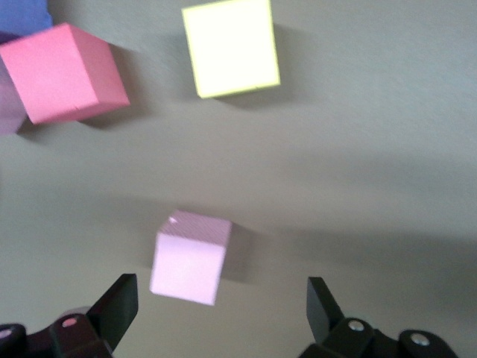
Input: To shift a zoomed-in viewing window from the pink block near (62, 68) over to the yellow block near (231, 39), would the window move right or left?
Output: right
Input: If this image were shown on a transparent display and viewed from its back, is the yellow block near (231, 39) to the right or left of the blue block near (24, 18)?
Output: left
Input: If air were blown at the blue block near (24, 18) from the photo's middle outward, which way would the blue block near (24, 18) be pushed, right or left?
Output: left
